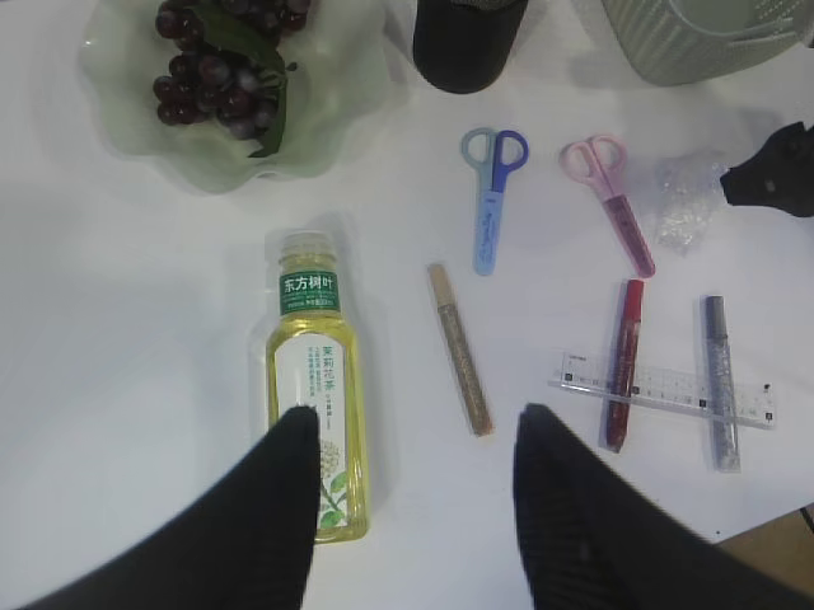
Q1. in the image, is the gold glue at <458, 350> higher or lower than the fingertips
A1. The gold glue at <458, 350> is higher in the image.

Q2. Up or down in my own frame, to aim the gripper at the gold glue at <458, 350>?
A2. To aim directly at the gold glue at <458, 350>, the end effector must shift, in its own frame, down.

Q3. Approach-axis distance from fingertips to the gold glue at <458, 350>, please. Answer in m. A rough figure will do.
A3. The approach depth from the fingertips to the gold glue at <458, 350> is about 0.31 meters.

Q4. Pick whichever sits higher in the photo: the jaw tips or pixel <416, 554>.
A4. In the photo, the jaw tips appear higher than pixel <416, 554>.

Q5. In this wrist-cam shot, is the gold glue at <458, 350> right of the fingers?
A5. yes

